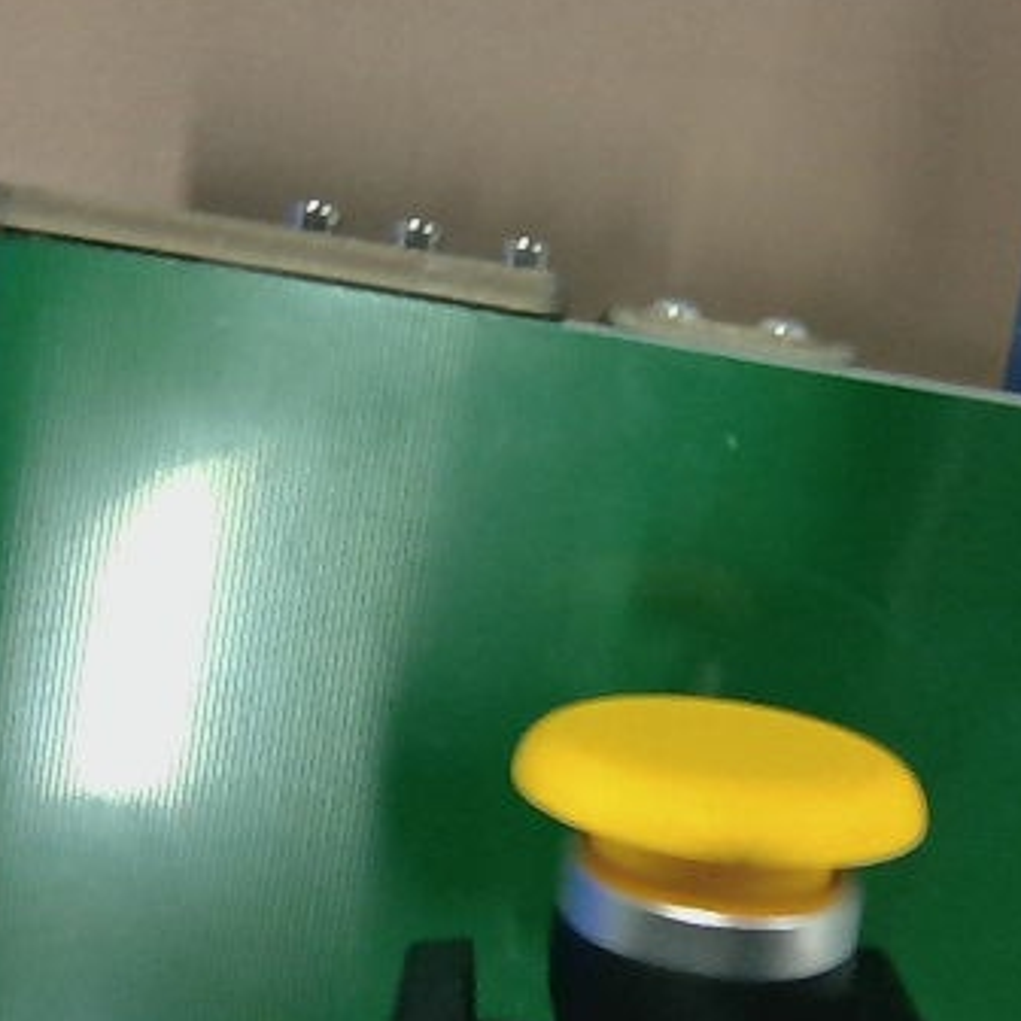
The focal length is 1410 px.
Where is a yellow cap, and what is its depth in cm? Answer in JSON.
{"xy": [709, 803], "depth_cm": 13.8}
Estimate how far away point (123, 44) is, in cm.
24.8
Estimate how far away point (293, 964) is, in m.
0.191
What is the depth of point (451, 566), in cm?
18.8
